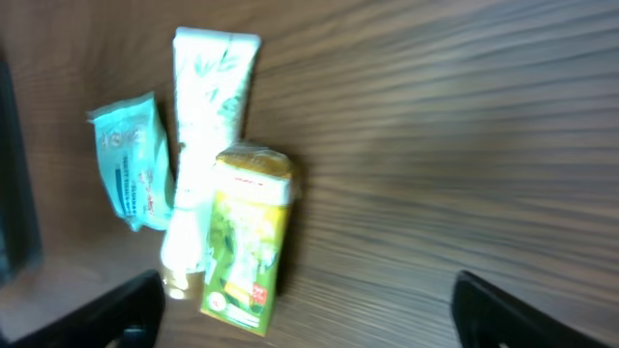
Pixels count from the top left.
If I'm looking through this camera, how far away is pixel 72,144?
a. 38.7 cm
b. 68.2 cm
a
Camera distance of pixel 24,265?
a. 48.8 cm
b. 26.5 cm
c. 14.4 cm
a
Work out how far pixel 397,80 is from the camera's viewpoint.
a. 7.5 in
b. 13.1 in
a
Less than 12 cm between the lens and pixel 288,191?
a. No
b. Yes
a
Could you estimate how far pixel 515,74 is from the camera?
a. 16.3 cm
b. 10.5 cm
a
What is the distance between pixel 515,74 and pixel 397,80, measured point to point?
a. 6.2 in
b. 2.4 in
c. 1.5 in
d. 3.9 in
b
